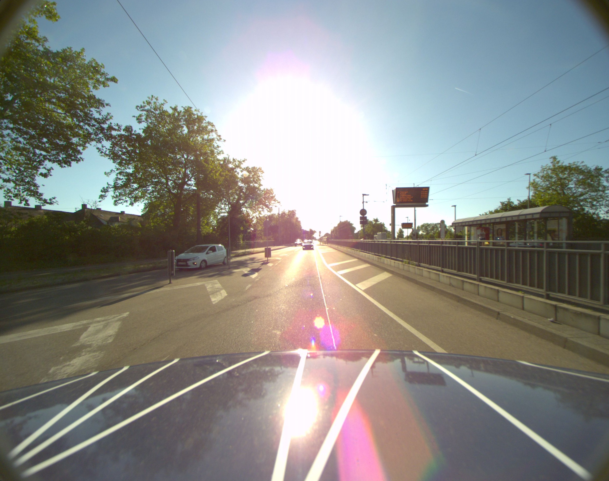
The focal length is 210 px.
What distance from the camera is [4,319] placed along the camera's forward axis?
16.9 ft

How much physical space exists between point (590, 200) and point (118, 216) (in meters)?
93.2

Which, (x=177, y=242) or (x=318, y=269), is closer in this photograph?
(x=318, y=269)

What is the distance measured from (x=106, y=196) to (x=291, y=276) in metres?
18.9

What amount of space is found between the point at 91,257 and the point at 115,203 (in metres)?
7.52

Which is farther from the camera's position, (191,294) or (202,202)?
(202,202)

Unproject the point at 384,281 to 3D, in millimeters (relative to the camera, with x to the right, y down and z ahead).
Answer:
(2934, 1446, 7960)

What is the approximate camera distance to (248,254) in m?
25.3

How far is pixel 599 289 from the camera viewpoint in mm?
2836

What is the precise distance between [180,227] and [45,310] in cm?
1842

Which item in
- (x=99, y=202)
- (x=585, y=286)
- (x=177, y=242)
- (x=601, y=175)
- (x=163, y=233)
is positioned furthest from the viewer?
(x=601, y=175)

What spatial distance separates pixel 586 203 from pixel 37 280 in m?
47.6

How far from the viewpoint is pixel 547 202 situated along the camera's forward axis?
26.0 m

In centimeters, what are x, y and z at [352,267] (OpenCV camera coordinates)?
(269, 141, 1224)

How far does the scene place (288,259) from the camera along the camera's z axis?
715 inches

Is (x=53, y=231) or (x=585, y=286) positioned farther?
(x=53, y=231)

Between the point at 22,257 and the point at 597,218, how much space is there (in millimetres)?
46885

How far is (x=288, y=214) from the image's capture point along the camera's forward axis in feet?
260

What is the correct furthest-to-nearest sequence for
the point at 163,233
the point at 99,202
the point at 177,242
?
1. the point at 177,242
2. the point at 163,233
3. the point at 99,202

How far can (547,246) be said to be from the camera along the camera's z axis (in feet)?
46.7

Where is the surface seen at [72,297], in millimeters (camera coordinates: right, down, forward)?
(-7805, 1830, 7159)

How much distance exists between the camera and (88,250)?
1490 cm

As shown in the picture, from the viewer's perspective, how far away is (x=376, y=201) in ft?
78.8
